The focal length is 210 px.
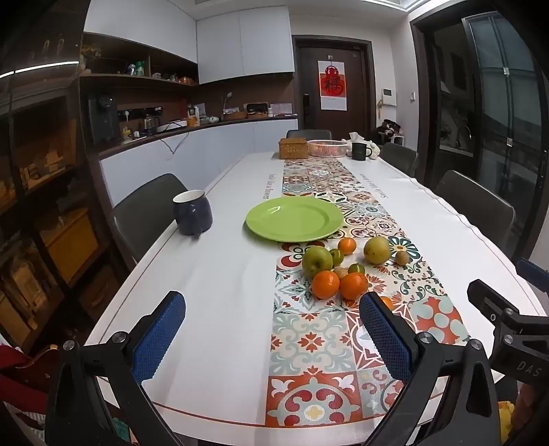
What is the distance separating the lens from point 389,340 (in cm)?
7.0

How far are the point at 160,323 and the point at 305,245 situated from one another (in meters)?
0.347

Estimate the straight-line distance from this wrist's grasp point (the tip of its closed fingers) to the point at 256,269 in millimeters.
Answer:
229

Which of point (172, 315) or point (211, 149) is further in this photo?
point (211, 149)

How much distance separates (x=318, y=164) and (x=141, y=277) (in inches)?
35.27

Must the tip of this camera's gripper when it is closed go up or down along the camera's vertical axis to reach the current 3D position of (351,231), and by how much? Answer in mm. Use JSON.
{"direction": "up", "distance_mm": 40}

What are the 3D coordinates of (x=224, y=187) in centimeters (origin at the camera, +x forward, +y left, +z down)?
(76.0, 17.7, -16.9)

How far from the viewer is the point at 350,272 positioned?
0.305 meters

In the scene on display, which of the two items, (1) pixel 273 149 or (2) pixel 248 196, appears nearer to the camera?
(2) pixel 248 196

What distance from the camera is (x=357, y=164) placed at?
99.0 cm

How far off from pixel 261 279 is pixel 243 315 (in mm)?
76

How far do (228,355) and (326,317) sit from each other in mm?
137

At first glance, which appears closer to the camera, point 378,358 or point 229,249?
point 378,358

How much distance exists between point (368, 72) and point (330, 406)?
2.897 m

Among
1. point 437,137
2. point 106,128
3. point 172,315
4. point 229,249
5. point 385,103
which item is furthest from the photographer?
point 385,103

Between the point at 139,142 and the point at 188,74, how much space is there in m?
1.550

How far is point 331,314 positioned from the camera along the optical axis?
26.5cm

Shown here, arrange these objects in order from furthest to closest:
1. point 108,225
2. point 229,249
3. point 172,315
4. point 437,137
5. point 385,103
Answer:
point 385,103, point 437,137, point 108,225, point 229,249, point 172,315

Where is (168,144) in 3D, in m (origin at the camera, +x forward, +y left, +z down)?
(1.232, 0.707, -0.608)

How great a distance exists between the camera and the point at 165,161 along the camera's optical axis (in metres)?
1.215

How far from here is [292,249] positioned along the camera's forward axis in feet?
1.309

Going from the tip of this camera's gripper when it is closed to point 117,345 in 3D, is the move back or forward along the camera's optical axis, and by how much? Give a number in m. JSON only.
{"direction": "back", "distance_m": 0.075}

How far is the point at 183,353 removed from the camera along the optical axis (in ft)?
0.723

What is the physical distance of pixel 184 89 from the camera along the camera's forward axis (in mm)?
1786

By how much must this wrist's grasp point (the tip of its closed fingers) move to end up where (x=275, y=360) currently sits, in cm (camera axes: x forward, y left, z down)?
(8.3, -0.4, 11.3)

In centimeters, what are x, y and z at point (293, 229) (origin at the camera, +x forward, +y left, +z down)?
(45.4, -4.5, -0.9)

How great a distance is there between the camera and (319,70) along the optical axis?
1966 millimetres
